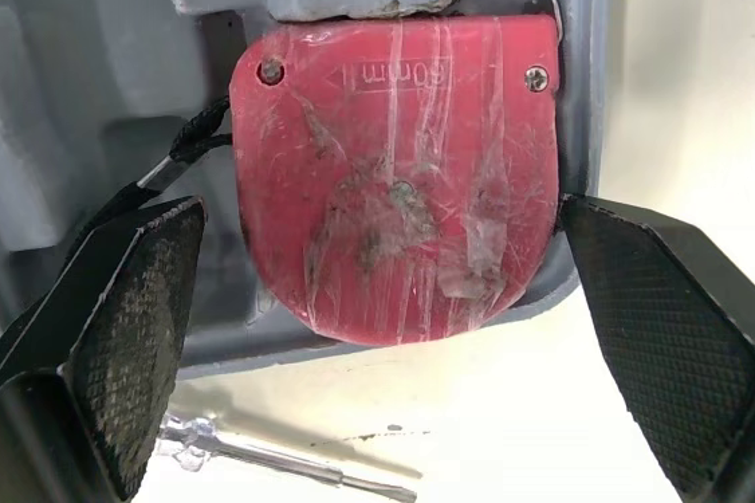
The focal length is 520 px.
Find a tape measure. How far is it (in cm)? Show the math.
Position in the image: (398, 175)
Endpoints: (392, 20), (403, 342)
Apparent span = sqrt((403 - 392)^2 + (342 - 20)^2) = 322 px
Physical span: about 5.6 cm
Distance from the camera = focal length * physical span / apparent span = 520 * 5.6 / 322 = 9.0 cm
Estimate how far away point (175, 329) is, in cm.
8.3
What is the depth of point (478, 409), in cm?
13.5
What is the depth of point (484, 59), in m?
0.089
